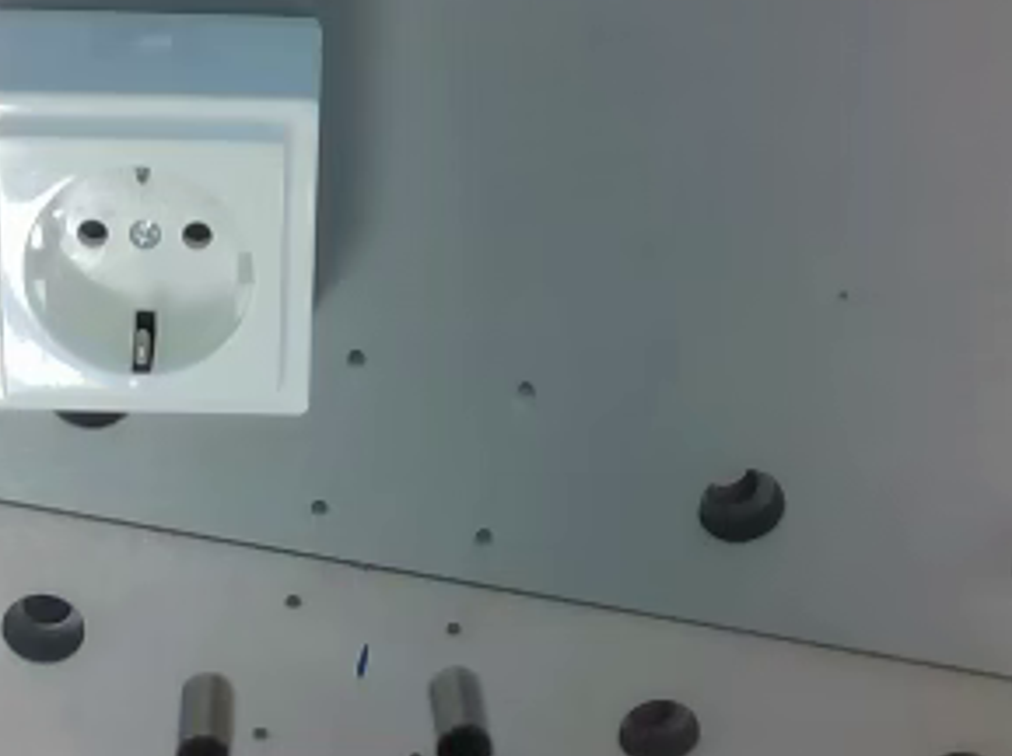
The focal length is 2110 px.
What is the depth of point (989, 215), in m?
0.407
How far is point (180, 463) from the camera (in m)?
0.436
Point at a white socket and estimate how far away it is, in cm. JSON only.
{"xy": [138, 138], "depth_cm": 34.9}
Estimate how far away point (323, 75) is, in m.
0.392
